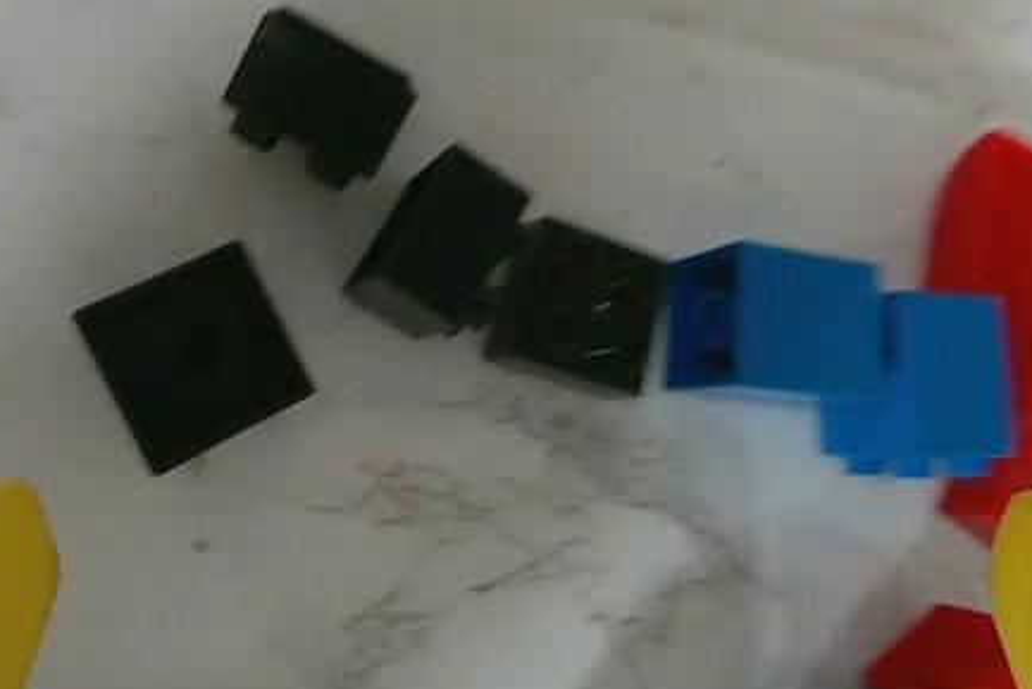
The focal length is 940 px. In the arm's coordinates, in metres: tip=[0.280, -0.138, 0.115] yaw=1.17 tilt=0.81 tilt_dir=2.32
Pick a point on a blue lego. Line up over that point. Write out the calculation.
Blue lego: at (766, 320)
Spot straight below the gripper: (316, 485)
Offset right in the picture ≈ 0.088 m
Offset up in the picture ≈ 0.036 m
Picture right, in the arm's axes = (cos(yaw), sin(yaw)) = (cos(1.17), sin(1.17)) = (0.390, 0.921)
Picture up, in the arm's axes = (-sin(yaw), cos(yaw)) = (-0.921, 0.390)
Move = offset right * picture right + offset up * picture up = 0.088 * (0.390, 0.921) + 0.036 * (-0.921, 0.390) = (0.001, 0.095) m
Target = tip + move = (0.280, -0.138) + (0.001, 0.095) = (0.281, -0.043) m
Distance to move = sqrt(0.001^2 + 0.095^2) = 0.095 m
Lined up already (within 0.02 m)? 0.095 >= 0.02, so no
